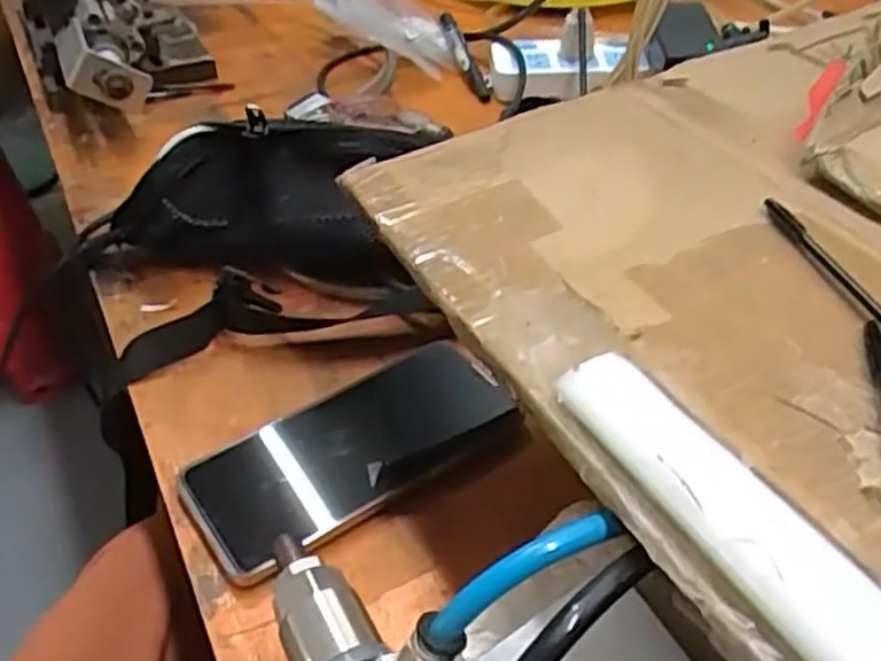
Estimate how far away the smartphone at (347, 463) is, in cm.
42.2
